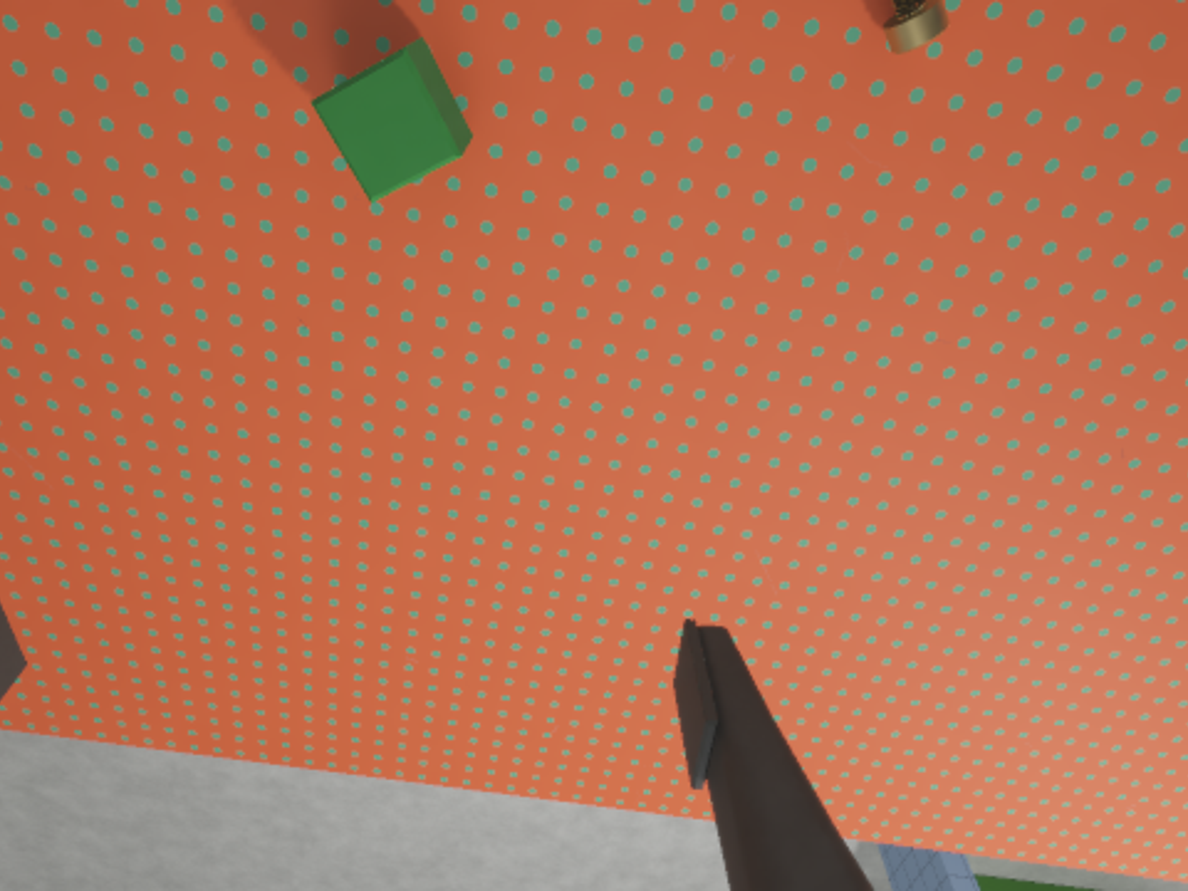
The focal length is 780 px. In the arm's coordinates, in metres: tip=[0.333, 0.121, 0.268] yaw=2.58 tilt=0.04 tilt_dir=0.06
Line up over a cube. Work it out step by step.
Cube: at (394, 122)
Going straight down, the gripper lands at: (493, 206)
Offset right in the picture ≈ -0.024 m
Offset up in the picture ≈ 0.030 m
Picture right, in the arm's axes = (cos(yaw), sin(yaw)) = (cos(2.58), sin(2.58)) = (-0.846, 0.533)
Picture up, in the arm's axes = (-sin(yaw), cos(yaw)) = (-0.533, -0.846)
Move = offset right × picture right + offset up × picture up = -0.024 × (-0.846, 0.533) + 0.030 × (-0.533, -0.846) = (0.004, -0.038) m
Goal = tip + move = (0.333, 0.121) + (0.004, -0.038) = (0.337, 0.083) m
Length of the move = √(0.004² + (-0.038)²) = 0.038 m
Lined up already (within 0.02 m)? 0.038 ≥ 0.02, so no
